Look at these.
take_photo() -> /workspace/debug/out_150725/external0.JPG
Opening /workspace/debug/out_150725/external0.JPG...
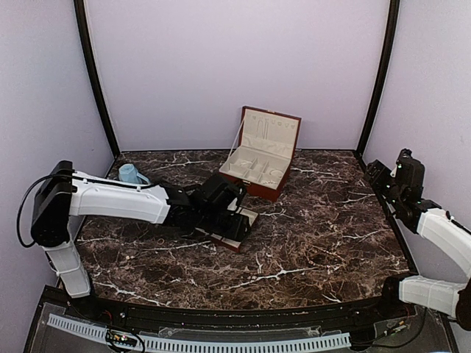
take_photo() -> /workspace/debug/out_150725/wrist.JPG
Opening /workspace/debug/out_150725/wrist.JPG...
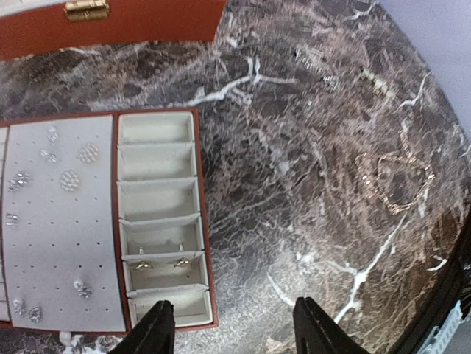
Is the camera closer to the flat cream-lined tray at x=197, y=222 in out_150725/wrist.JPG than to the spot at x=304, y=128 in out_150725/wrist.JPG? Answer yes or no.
yes
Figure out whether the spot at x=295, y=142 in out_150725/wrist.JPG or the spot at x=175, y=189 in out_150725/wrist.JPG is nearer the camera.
spot at x=175, y=189 in out_150725/wrist.JPG
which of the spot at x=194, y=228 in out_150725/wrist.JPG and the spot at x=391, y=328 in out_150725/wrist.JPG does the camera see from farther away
spot at x=391, y=328 in out_150725/wrist.JPG
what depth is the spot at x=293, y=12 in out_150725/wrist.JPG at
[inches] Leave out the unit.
10.7
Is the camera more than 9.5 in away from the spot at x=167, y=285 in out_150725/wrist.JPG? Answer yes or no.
no
